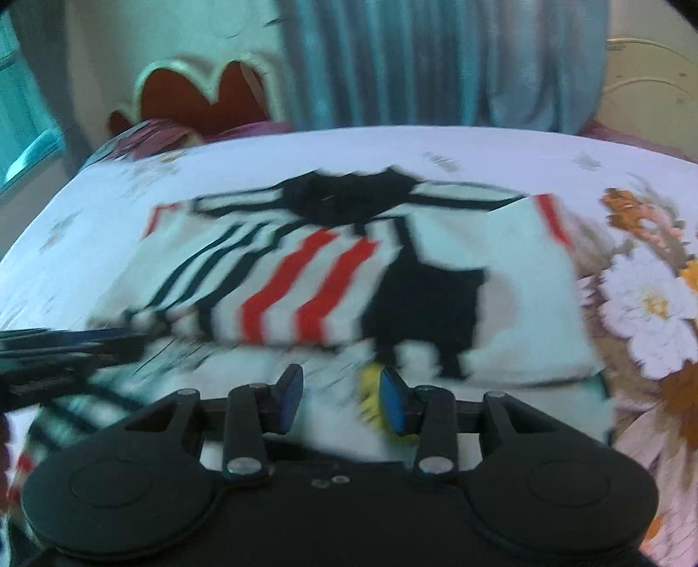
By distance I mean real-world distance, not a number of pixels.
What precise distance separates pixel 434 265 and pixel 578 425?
0.483 ft

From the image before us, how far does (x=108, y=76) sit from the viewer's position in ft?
4.54

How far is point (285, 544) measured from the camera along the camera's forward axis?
0.04 m

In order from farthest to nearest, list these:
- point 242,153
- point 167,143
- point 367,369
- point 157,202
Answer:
1. point 167,143
2. point 242,153
3. point 157,202
4. point 367,369

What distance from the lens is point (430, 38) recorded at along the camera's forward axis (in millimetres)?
1011

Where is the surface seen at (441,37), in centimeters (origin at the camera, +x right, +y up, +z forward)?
(41.0, 110.4, 100.0)

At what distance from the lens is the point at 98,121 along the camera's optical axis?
5.112ft

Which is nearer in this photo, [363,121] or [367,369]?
[367,369]

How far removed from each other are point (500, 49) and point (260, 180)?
1220mm

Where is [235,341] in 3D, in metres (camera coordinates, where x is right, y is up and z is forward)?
(-0.074, -0.029, 0.213)

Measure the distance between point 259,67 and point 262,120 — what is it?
29.8cm

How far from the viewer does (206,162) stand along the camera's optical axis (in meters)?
0.51

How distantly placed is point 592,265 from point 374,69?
1367mm

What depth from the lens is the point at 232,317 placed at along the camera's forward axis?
0.699ft

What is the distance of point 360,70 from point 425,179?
122.4 cm

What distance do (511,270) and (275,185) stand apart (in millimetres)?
282

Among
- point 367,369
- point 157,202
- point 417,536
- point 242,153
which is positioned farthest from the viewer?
point 242,153

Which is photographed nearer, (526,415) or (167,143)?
(526,415)

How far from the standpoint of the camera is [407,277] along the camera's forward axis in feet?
0.73

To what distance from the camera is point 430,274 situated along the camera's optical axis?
22.2cm

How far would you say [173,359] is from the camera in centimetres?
21.8

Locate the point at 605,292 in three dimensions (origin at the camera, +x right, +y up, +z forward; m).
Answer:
(0.211, 0.005, 0.200)

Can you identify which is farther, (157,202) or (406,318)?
(157,202)
